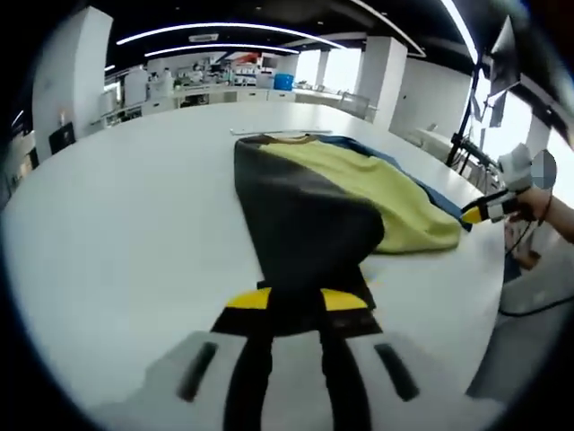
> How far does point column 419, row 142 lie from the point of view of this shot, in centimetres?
234.3 centimetres
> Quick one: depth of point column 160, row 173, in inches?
9.9 inches
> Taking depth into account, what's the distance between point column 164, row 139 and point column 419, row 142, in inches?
124.6 inches
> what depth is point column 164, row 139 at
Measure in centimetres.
37.3 centimetres
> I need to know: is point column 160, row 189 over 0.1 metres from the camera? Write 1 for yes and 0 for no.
1
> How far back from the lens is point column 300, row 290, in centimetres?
11.9 centimetres
